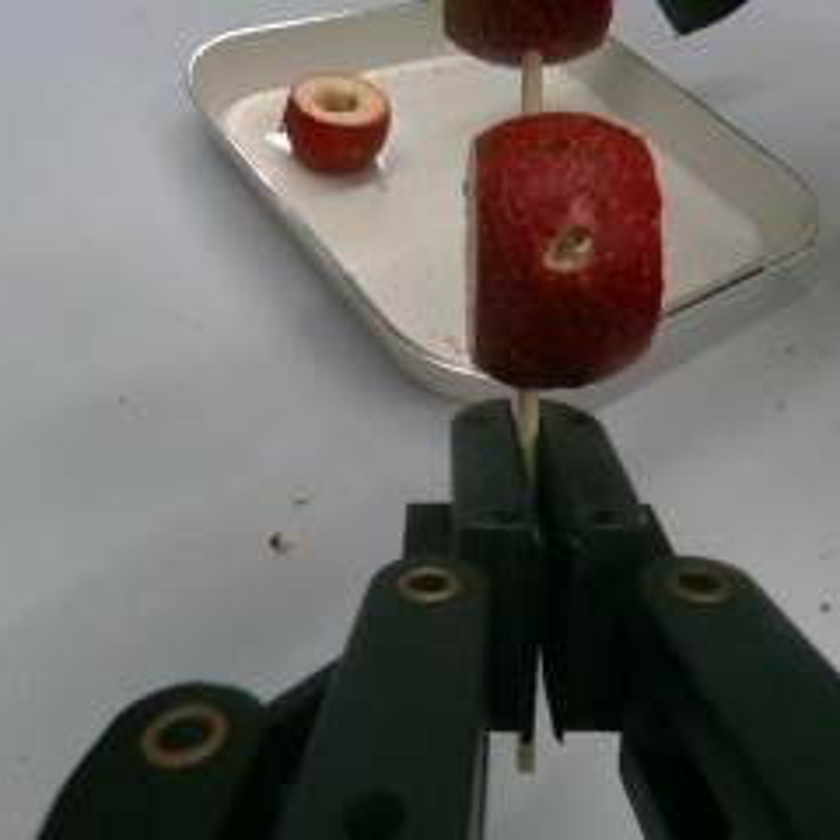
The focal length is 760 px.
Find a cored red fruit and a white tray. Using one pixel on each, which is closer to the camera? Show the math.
Cored red fruit: pixel (561, 176), depth ≈ 6.8 cm
White tray: pixel (376, 222), depth ≈ 20.9 cm
Depths: 6.8 < 20.9
Answer: cored red fruit
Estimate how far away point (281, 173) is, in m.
0.216
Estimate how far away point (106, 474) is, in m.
0.153
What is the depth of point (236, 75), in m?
0.229
